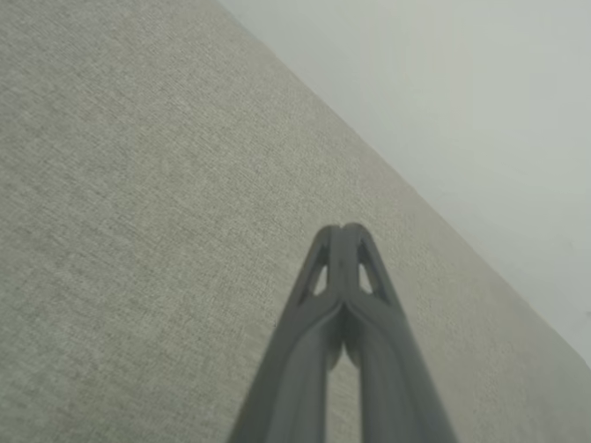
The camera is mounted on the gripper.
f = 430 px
Relative to the camera, the spot at pixel x=481, y=203 sits at a depth of 0.682 metres.
The spot at pixel x=156, y=96 sits 0.263 metres from the camera.
Relative to the camera, the spot at pixel x=373, y=124 is deeper than the spot at pixel x=66, y=134 by 0.424 metres.
From the lens, the spot at pixel x=115, y=380 is about 0.174 metres away.
The depth of the spot at pixel x=227, y=385 is 0.200 metres.
The z-distance from the camera to the spot at pixel x=215, y=417 is 0.191 metres.
A straight line from the spot at pixel x=481, y=203 to the spot at pixel x=156, y=96 would be 0.574 metres long.
The distance from the spot at pixel x=227, y=385 to the spot at pixel x=373, y=124 is 0.507 metres.
